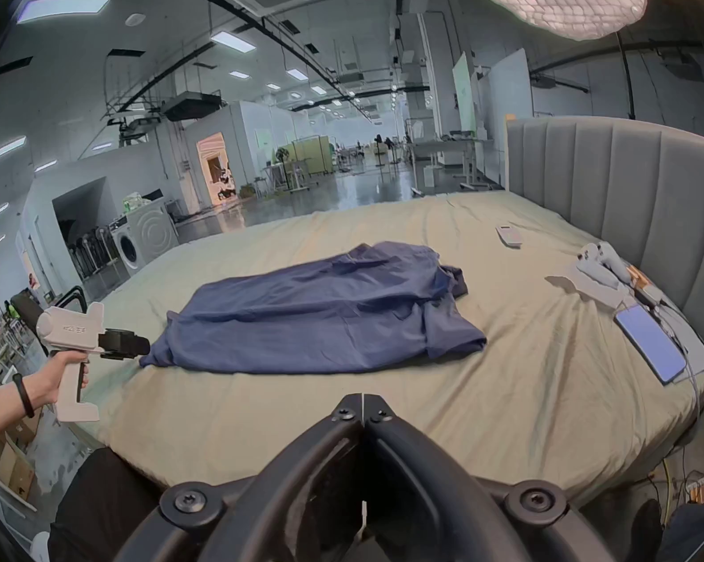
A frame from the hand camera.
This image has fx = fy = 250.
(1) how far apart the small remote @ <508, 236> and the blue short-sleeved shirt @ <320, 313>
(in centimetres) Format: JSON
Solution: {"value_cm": 53}
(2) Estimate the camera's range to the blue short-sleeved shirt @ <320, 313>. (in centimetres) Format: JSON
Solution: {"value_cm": 45}
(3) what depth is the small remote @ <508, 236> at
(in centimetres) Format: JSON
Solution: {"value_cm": 58}
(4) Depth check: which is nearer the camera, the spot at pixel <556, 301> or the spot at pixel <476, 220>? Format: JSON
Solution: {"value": "spot at pixel <556, 301>"}
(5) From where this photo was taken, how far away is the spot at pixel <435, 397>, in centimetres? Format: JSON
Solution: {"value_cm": 26}
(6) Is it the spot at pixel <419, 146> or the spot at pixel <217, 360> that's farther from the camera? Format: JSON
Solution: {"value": "spot at pixel <419, 146>"}
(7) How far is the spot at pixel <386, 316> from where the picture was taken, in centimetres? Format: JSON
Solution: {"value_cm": 41}
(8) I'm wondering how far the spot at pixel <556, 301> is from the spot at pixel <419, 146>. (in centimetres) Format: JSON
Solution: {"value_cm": 301}
